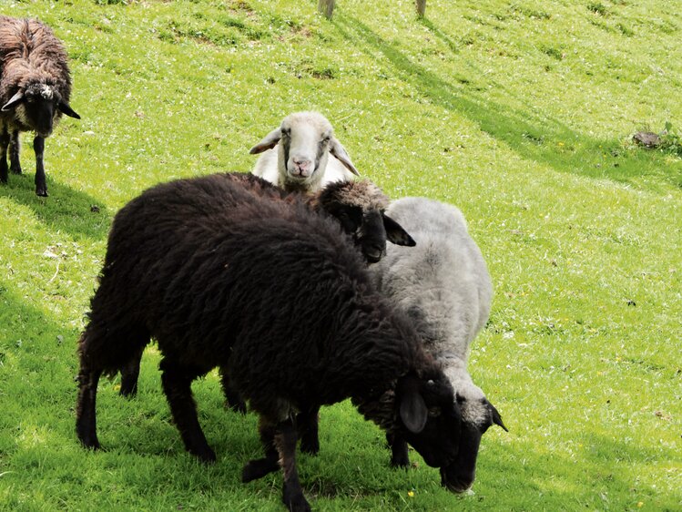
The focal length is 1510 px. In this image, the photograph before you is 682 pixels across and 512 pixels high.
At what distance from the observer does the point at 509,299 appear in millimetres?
22594

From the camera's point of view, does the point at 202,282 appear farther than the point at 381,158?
No

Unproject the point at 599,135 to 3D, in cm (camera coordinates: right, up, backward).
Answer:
(695, 324, -4050)

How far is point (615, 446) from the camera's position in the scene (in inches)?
624

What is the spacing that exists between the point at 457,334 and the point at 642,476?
3.12 meters

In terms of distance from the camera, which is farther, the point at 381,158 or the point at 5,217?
the point at 381,158

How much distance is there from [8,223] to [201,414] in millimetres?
6261

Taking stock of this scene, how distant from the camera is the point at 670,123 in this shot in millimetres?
42562

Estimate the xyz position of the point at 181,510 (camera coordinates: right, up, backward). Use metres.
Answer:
(-1.08, -1.72, -10.18)

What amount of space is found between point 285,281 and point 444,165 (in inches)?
881

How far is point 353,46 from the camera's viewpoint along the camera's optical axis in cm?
3987

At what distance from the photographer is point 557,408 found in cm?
1708

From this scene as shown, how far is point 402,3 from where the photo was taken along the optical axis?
47.6 metres

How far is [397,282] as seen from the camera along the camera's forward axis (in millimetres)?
13727

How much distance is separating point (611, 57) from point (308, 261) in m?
41.0

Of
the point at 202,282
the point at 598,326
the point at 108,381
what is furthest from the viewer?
the point at 598,326

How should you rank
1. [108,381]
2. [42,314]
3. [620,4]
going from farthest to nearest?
[620,4]
[42,314]
[108,381]

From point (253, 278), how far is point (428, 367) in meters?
1.38

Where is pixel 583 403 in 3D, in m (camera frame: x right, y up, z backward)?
(2.85, -1.73, -17.73)

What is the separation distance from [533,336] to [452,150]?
13.6 m

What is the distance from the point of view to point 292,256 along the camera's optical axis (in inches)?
409

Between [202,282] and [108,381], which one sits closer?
[202,282]

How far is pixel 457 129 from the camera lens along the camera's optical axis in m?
36.1
